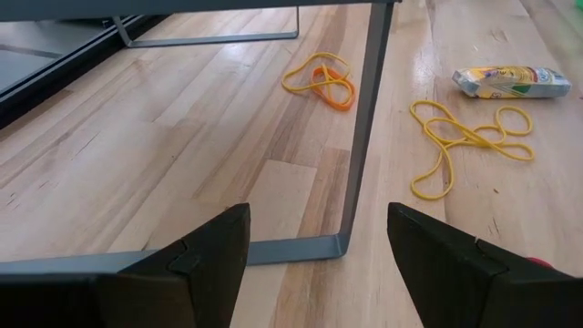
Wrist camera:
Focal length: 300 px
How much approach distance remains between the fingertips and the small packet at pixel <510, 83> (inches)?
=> 7.4
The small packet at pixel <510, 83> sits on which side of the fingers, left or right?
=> right
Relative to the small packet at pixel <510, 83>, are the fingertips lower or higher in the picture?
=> lower
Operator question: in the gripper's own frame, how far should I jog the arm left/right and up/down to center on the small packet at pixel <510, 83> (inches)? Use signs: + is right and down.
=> (7.6, -1.4)
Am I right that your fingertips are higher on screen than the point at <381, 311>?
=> yes
